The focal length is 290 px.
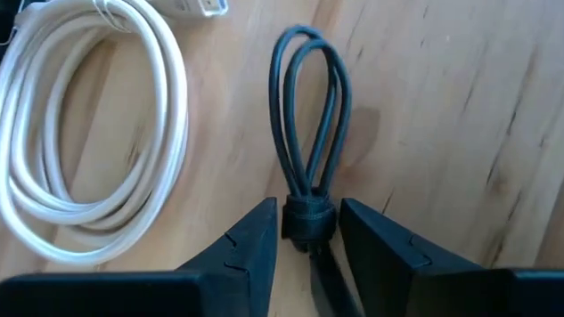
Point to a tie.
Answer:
(306, 220)

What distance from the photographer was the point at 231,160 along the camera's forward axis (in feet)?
0.447

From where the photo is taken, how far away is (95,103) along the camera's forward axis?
0.181m

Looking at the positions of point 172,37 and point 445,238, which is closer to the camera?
point 445,238

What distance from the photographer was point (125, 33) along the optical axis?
0.586ft

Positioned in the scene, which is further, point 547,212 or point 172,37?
point 172,37

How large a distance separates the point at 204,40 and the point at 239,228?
11.4 cm

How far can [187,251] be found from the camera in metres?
0.140

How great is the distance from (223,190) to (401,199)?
3.06 inches

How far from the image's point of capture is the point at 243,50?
141mm

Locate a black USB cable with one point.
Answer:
[306,114]

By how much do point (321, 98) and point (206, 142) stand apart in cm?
6.1

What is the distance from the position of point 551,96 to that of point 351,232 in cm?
7.8

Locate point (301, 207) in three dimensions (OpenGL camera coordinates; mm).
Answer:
(7, -18, -103)

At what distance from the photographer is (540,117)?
0.091 meters

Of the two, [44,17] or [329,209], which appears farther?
[44,17]

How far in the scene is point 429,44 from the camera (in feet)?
0.352

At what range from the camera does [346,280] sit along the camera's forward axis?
108mm

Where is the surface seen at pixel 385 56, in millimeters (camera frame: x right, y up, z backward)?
(41, 40, -113)
